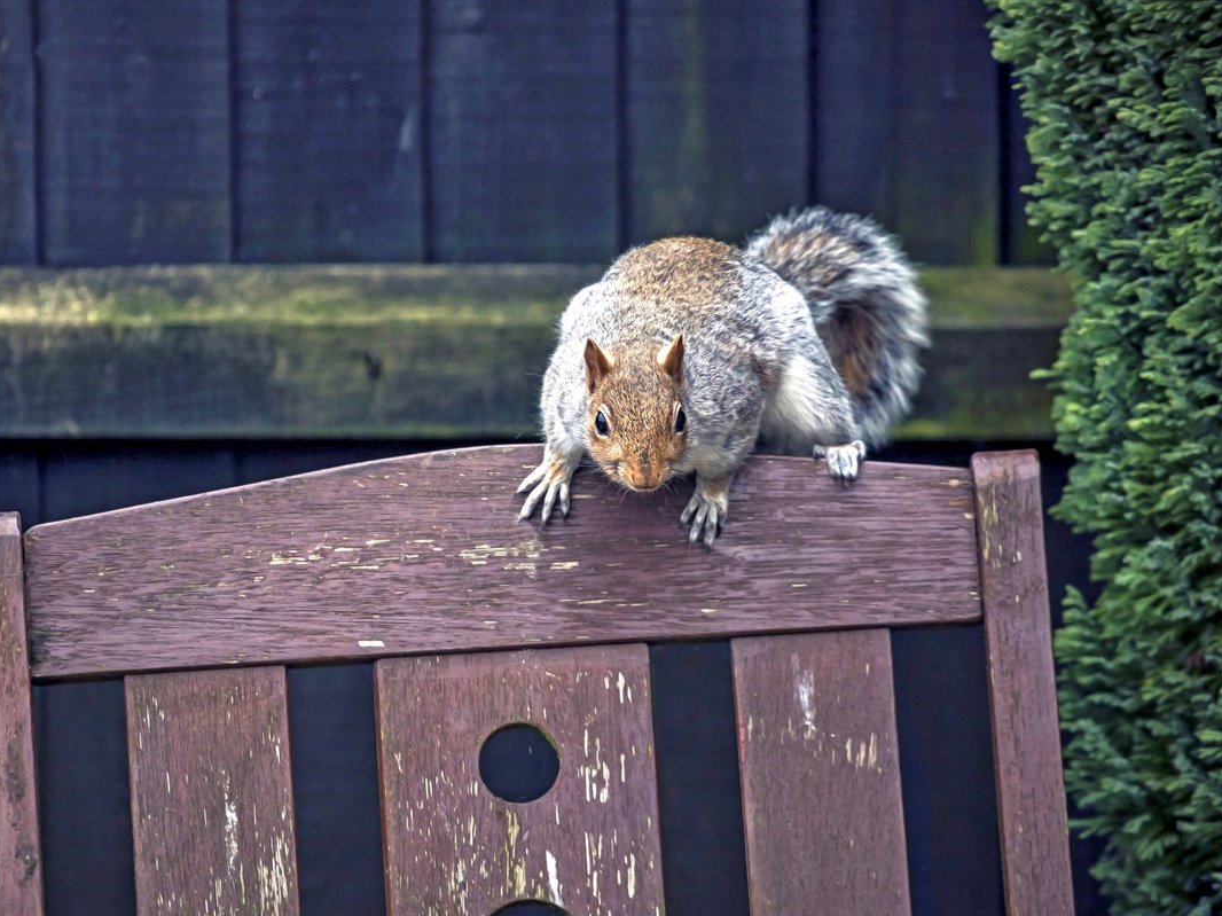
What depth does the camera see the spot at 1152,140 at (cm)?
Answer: 123.6 centimeters.
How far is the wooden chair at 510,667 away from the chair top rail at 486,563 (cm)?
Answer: 4.8 centimeters.
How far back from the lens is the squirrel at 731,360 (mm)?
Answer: 1180 millimeters.
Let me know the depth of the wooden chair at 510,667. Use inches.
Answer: 37.3 inches.
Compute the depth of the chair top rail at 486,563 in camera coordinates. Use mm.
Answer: 954 millimeters.
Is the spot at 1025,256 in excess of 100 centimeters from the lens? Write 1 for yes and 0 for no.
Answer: 1
